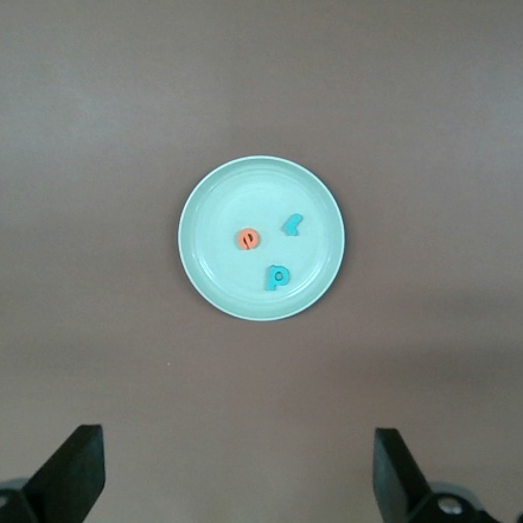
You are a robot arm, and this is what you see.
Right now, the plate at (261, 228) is 41.8 centimetres from the gripper tips.
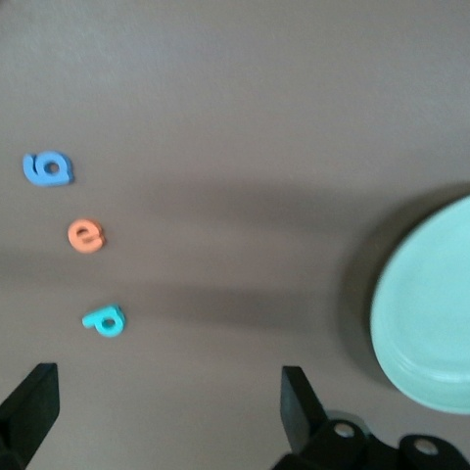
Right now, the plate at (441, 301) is 26.0 centimetres from the gripper tips.
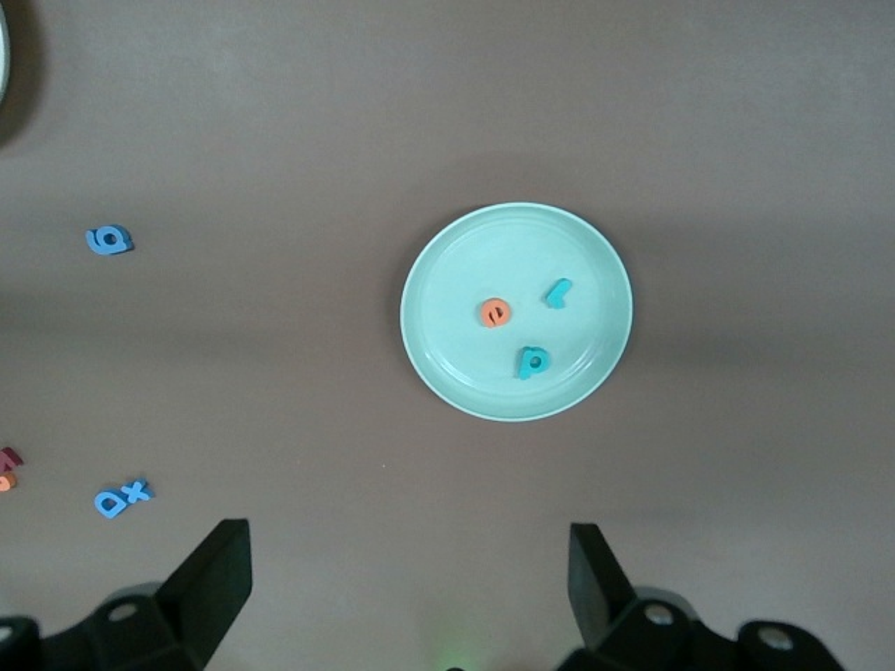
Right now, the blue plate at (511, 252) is 33.5 centimetres from the gripper tips.
